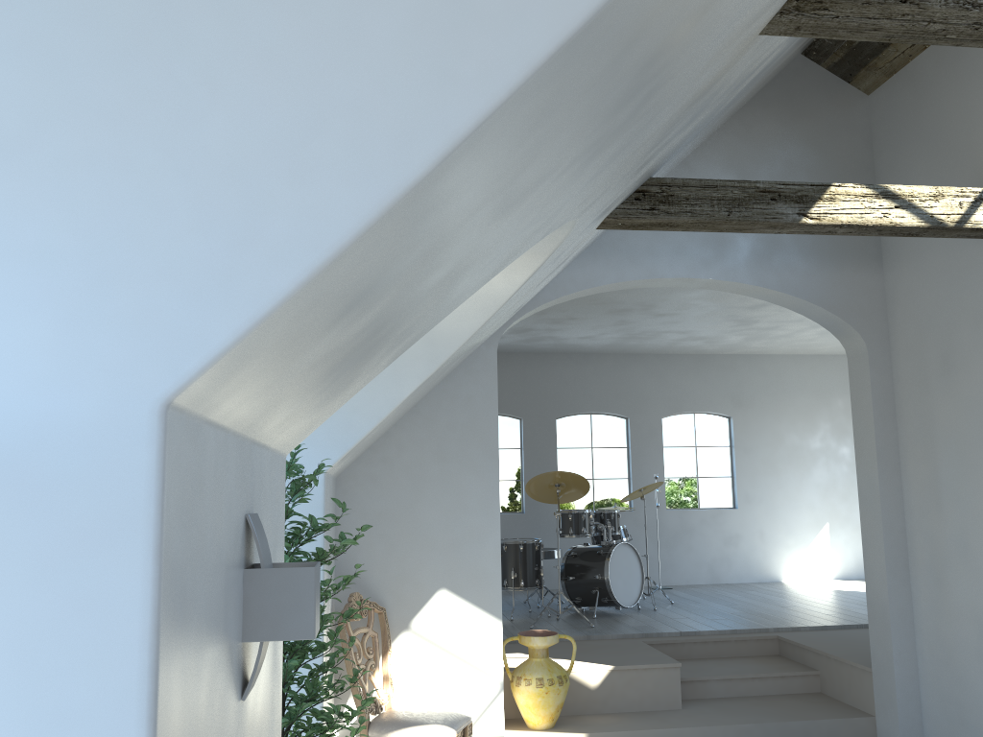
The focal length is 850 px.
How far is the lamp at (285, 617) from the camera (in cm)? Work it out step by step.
Opposite edges: (248, 513), (243, 701)
Real size ≈ 35.2 cm
Size in the image = √((248 - 243)² + (701 - 513)²) = 188 px
Distance = focal length × real size / size in the image = 850 × 35.2 / 188 = 159.1 cm
